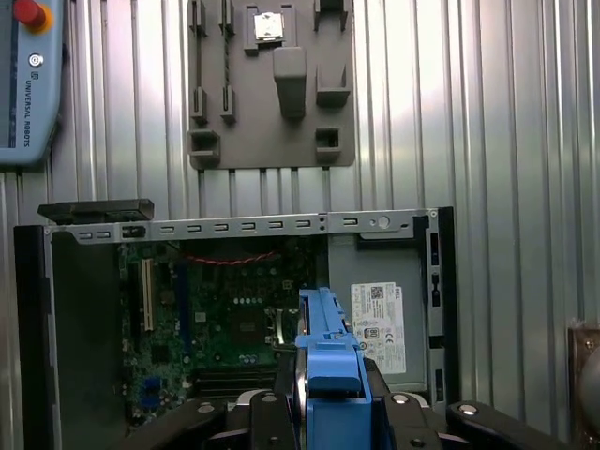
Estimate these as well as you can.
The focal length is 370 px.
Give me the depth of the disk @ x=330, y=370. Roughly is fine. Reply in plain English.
The z-distance from the camera to the disk @ x=330, y=370 is 120 millimetres.
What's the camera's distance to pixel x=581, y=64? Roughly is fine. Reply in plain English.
Pixel x=581, y=64 is at a depth of 468 millimetres.
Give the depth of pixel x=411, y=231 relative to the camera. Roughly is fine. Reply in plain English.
Along the camera's viewing axis, pixel x=411, y=231 is 298 millimetres out.
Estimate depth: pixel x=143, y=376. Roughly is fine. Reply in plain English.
The depth of pixel x=143, y=376 is 454 millimetres.
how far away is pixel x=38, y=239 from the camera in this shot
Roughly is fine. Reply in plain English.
Looking through the camera, pixel x=38, y=239 is about 303 millimetres away.
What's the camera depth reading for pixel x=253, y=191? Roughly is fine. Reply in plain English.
The estimated depth of pixel x=253, y=191 from the camera is 471 millimetres.
